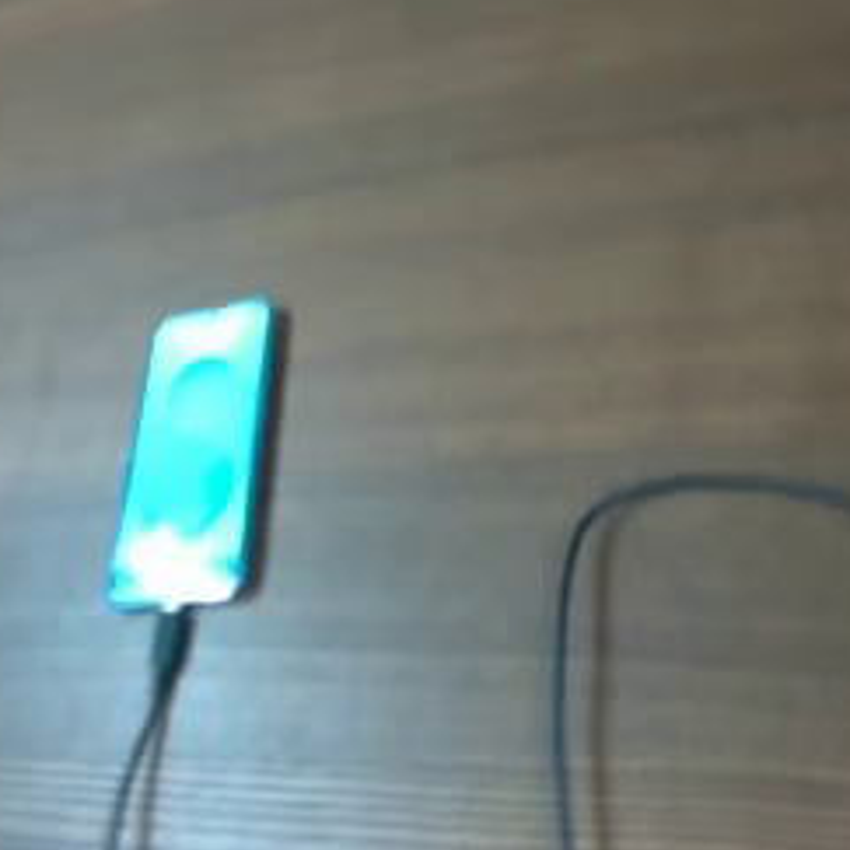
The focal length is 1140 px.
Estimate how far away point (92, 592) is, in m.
0.507
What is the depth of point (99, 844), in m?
0.441
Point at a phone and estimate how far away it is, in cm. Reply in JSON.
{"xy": [183, 557], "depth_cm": 49.0}
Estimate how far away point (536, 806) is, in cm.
39.1
